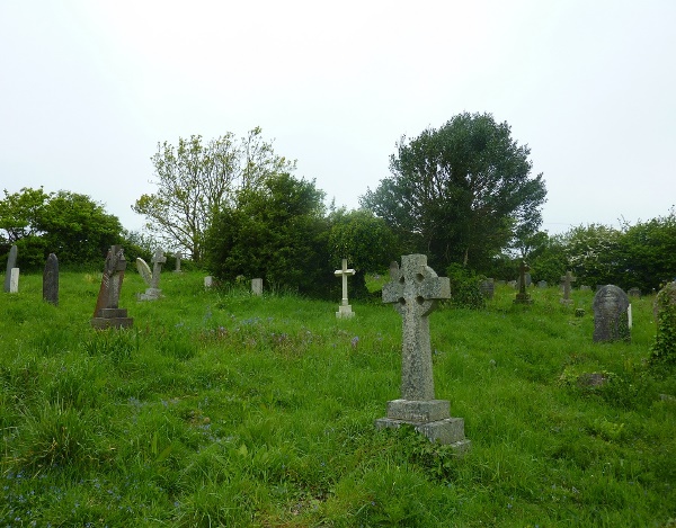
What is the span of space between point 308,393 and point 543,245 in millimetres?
39251

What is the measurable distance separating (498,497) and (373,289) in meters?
17.1

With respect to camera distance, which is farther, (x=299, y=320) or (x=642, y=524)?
(x=299, y=320)

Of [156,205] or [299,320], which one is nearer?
[299,320]

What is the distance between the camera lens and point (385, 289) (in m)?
6.60

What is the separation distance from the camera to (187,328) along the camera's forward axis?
10.1 m

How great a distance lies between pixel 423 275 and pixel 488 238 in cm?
1650

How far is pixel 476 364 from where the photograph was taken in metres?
9.21

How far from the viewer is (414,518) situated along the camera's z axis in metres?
4.25

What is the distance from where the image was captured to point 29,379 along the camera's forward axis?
19.7 feet

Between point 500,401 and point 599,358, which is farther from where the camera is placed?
point 599,358

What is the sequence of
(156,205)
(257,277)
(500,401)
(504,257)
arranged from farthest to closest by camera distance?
(504,257) → (156,205) → (257,277) → (500,401)

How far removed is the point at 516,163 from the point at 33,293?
19.0m

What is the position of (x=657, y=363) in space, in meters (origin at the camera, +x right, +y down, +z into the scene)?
(5.31, 1.65, 8.79)

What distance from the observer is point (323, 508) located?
4340 mm

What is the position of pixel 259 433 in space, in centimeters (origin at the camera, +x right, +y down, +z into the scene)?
(-83, 179, 557)

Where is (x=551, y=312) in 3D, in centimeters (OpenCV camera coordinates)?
(704, 160, 1745)

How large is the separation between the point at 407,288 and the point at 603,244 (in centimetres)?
2787

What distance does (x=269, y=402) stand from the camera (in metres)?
6.66

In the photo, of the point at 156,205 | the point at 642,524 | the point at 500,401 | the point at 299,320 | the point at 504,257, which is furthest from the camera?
the point at 504,257

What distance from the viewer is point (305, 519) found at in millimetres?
4168

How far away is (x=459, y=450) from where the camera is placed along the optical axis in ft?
18.2

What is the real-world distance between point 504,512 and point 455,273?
14.2 m
